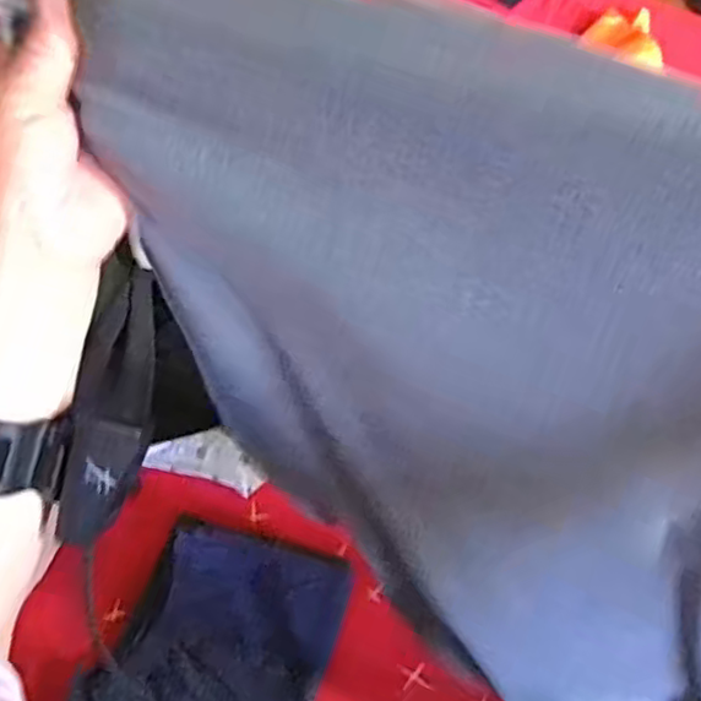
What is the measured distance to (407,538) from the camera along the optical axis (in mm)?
428

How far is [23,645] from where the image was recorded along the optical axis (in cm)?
68.1

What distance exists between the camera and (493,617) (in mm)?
477

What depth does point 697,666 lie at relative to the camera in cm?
48.2

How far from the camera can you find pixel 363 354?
0.349 m

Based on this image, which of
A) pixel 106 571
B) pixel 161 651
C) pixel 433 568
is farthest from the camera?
pixel 106 571

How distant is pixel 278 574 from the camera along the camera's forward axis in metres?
0.727

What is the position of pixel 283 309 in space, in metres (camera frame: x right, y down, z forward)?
(-0.031, -0.019, 0.364)

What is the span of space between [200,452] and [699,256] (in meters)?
0.624

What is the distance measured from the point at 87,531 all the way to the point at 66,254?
0.435 ft

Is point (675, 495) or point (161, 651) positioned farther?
point (161, 651)

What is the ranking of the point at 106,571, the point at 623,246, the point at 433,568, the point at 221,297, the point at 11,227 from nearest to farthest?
the point at 623,246 < the point at 11,227 < the point at 221,297 < the point at 433,568 < the point at 106,571

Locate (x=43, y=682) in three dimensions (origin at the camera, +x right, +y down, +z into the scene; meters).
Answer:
(-0.270, 0.292, 0.674)

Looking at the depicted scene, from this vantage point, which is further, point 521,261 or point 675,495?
point 675,495

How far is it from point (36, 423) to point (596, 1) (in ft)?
3.715

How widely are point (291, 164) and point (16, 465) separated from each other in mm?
184

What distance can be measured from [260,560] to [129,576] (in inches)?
5.61

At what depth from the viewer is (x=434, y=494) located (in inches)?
15.28

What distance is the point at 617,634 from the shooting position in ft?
1.608

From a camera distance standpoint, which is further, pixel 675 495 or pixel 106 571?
pixel 106 571

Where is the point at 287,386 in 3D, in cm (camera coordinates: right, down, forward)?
(-3.2, 1.9, 39.7)

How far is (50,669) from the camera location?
0.679 m

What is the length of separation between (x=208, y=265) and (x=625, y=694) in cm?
39.4
